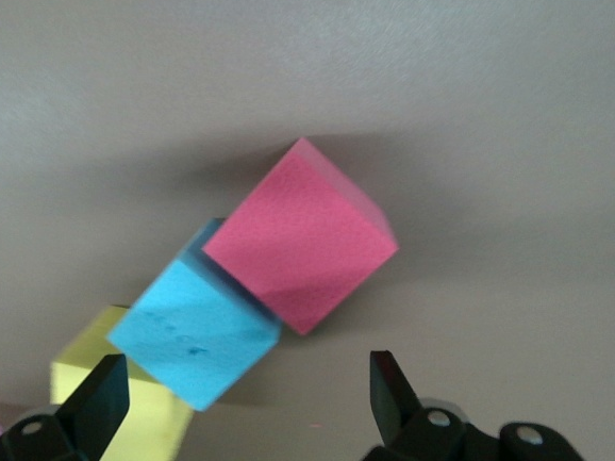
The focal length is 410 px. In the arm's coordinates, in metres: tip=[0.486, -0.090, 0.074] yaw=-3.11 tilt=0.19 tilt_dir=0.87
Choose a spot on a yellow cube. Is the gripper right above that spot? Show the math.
Yellow cube: pixel (152, 429)
Spot straight below the gripper: (258, 328)
Offset right in the image ≈ -0.057 m
Offset up in the image ≈ -0.063 m
Image right, in the arm's axes = (cos(yaw), sin(yaw)) = (cos(-3.11), sin(-3.11)) = (-1.000, -0.032)
Image up, in the arm's axes = (-sin(yaw), cos(yaw)) = (0.032, -1.000)
Move = offset right × image right + offset up × image up = -0.057 × (-1.000, -0.032) + (-0.063) × (0.032, -1.000) = (0.055, 0.065) m
New position = tip + move = (0.486, -0.090) + (0.055, 0.065) = (0.541, -0.025) m
Distance to move = √(0.055² + 0.065²) = 0.085 m
Lined up (within 0.02 m)? 0.085 ≥ 0.02, so no
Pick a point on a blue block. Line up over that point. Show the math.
Blue block: pixel (197, 330)
Spot straight below the gripper: (258, 328)
Offset right in the image ≈ -0.028 m
Offset up in the image ≈ -0.002 m
Image right, in the arm's axes = (cos(yaw), sin(yaw)) = (cos(-3.11), sin(-3.11)) = (-1.000, -0.032)
Image up, in the arm's axes = (-sin(yaw), cos(yaw)) = (0.032, -1.000)
Move = offset right × image right + offset up × image up = -0.028 × (-1.000, -0.032) + (-0.002) × (0.032, -1.000) = (0.028, 0.003) m
New position = tip + move = (0.486, -0.090) + (0.028, 0.003) = (0.514, -0.087) m
Distance to move = √(0.028² + 0.003²) = 0.028 m
Lined up before moving (within 0.02 m)? 0.028 ≥ 0.02, so no
